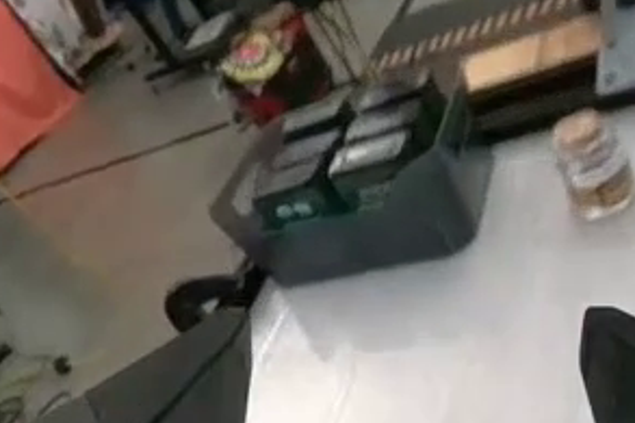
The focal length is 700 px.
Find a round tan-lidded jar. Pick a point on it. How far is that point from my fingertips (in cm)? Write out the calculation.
Where the fingertips would meet: pixel (419, 335), depth ≈ 11.0 cm
Round tan-lidded jar: pixel (592, 161), depth ≈ 42.5 cm
Ahead = object depth - fingertip depth = 42.5 - 11.0 = 31.5 cm
Right of the fingertips ≈ 13.4 cm
Down from the fingertips ≈ -5.0 cm
Total distance = √(ahead² + right² + down²) = √(31.5² + 13.4² + (-5.0)²) = 34.6 cm
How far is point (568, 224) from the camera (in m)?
0.46
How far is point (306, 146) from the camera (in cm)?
53.6
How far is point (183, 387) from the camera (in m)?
0.08
